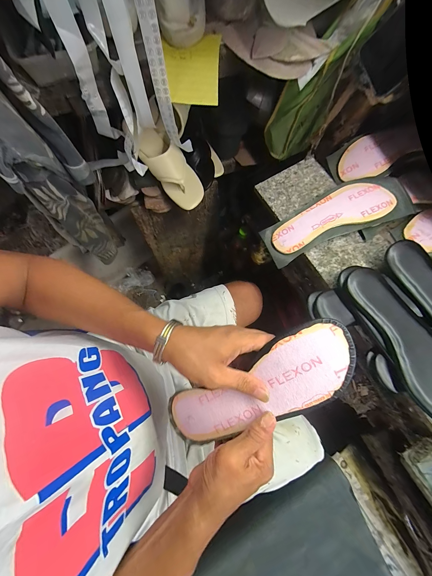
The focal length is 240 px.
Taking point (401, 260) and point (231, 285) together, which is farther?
point (231, 285)

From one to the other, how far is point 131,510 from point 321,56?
2.432ft

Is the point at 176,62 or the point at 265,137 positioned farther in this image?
the point at 265,137

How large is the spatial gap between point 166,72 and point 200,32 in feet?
0.289

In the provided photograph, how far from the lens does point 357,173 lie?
49.8 cm

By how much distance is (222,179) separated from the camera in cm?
108.2

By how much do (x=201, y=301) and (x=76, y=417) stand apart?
0.326 m

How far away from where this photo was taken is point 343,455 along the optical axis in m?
0.522

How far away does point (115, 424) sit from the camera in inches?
11.62

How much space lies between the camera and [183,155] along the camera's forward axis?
1.787 ft

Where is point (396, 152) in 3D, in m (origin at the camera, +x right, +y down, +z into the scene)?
(0.374, -0.281, 0.492)

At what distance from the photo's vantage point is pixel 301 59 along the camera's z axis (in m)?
0.399

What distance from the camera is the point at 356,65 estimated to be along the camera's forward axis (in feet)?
1.166

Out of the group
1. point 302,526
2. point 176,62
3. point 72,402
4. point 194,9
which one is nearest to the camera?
point 72,402

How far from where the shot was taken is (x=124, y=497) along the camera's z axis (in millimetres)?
287

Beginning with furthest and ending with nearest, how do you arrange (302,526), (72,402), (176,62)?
(302,526) > (176,62) > (72,402)

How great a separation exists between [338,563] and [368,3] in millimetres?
972

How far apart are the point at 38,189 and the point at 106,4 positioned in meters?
0.296

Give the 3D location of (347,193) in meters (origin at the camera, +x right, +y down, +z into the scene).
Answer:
(0.260, -0.187, 0.468)

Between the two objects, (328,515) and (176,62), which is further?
(328,515)

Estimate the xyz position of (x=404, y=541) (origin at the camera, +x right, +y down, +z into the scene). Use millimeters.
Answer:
(378, 508, 475)

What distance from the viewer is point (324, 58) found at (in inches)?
15.76

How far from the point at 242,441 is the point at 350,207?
444 millimetres
